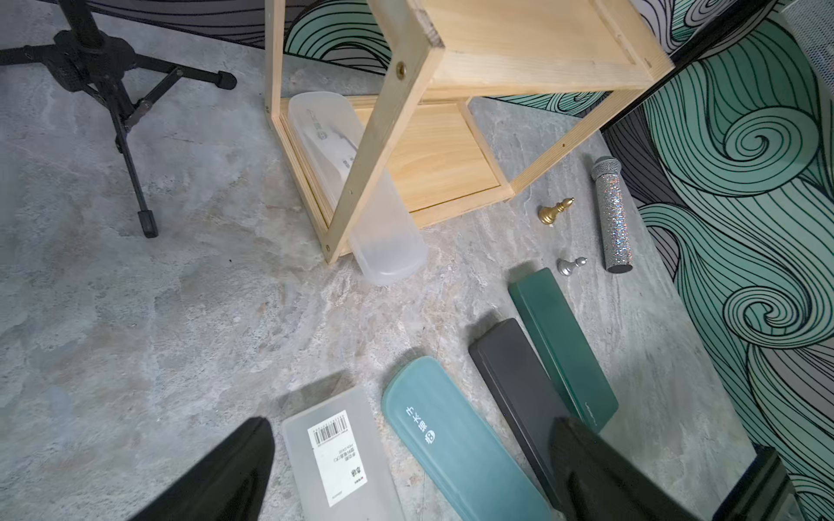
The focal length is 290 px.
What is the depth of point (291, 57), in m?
0.379
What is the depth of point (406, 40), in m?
0.124
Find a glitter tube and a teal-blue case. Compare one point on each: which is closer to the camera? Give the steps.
Glitter tube: at (606, 169), depth ≈ 57.7 cm
Teal-blue case: at (453, 442), depth ≈ 28.4 cm
Compare the depths: 28.4 < 57.7
Answer: teal-blue case
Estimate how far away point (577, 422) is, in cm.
8.9
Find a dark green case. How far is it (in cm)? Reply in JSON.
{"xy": [571, 366], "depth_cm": 37.5}
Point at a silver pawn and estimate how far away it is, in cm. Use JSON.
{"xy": [566, 266], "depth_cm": 46.3}
